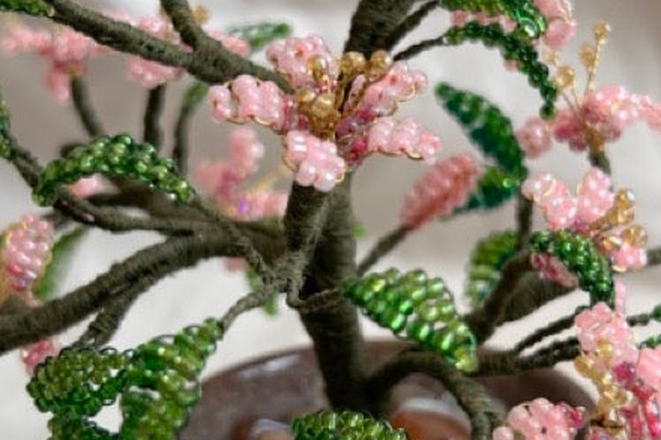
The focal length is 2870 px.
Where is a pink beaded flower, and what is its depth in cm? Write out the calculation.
Pixel: (329, 110)
Endpoints: (212, 90), (439, 140)
Span in the image = sqrt((439 - 212)^2 + (140 - 90)^2) = 232 px
True span ≈ 3.2 cm
Distance from the camera = focal length * true span / span in the image = 2870 * 3.2 / 232 = 39.6 cm
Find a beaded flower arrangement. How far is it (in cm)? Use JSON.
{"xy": [314, 220], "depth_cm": 40.7}
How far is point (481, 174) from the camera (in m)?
0.469
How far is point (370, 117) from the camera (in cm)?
39.1
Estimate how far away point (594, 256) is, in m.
0.399
